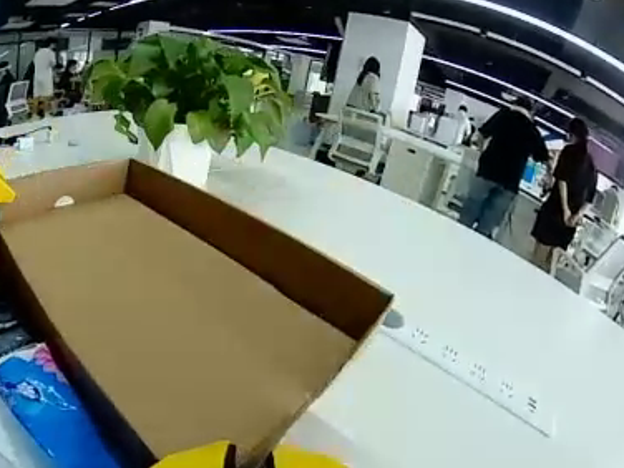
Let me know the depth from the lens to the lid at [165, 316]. 18.6 cm.
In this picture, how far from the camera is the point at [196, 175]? 63.1 cm.
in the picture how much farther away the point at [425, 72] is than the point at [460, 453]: 565.3 cm.
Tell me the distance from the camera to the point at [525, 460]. 23.9 cm.
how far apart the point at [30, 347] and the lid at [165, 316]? 8.5 cm.
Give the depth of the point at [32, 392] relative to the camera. 11.3 cm.
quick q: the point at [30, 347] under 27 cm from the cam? Yes.
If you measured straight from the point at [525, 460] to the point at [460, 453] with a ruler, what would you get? 8.5 cm.
